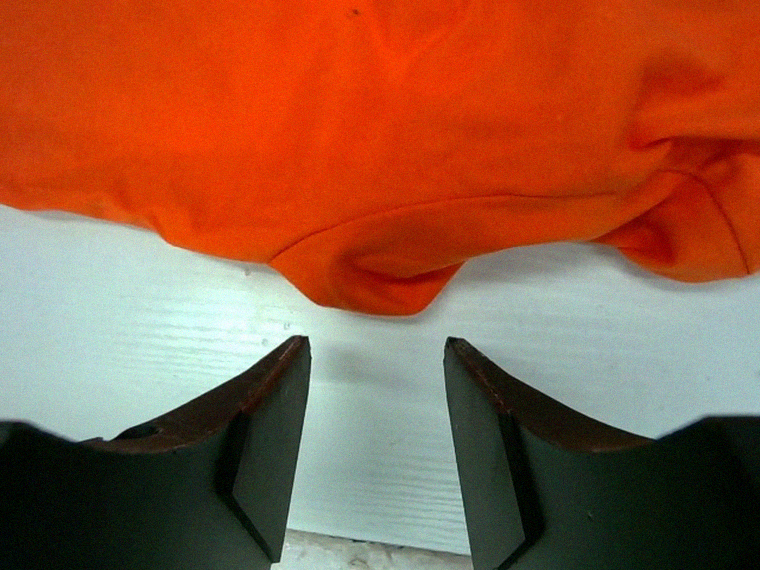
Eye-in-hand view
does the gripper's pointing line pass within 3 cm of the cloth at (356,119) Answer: nope
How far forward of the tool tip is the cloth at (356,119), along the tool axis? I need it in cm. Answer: about 4.9 cm
